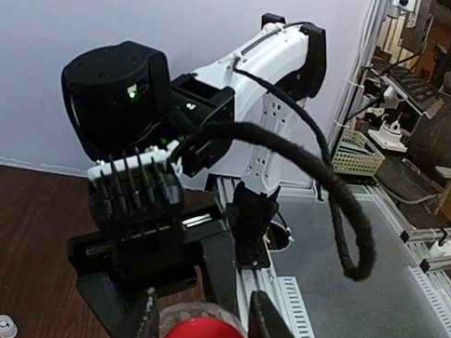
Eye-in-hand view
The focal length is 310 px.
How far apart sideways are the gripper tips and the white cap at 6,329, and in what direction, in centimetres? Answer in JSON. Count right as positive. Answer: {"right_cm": -28.9}
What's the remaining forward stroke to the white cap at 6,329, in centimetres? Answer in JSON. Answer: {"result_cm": 13.8}
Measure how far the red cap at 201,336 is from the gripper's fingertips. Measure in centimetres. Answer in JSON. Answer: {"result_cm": 1.3}
